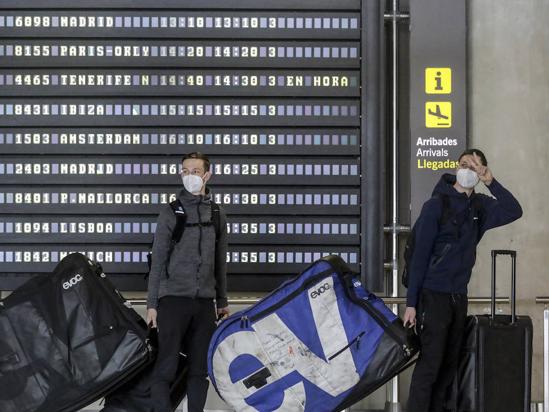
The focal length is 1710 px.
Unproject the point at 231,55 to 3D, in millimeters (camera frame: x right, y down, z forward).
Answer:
(-323, -1124, 12765)

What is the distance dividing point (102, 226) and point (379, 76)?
2348 mm

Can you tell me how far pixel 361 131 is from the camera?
42.0 ft

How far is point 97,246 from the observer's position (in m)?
12.6

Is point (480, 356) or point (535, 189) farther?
point (535, 189)

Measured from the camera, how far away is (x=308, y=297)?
10846 millimetres

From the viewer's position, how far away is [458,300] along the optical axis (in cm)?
1100

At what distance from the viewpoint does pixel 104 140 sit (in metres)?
12.7

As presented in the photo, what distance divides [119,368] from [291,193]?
8.19 feet

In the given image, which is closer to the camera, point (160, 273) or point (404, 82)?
point (160, 273)

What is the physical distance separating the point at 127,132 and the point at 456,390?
10.7 feet

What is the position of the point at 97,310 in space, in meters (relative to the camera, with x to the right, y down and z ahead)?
(-1.15, 0.68, 11.03)

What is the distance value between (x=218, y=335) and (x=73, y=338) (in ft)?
3.07

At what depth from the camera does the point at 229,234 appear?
41.5 feet

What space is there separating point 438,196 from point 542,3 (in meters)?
2.80

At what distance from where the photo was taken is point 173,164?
41.7 feet

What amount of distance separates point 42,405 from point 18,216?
218cm

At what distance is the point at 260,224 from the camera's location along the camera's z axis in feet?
41.7

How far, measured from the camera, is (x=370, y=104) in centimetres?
1277

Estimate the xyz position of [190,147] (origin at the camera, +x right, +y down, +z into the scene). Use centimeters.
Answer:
(-63, -44, 1274)
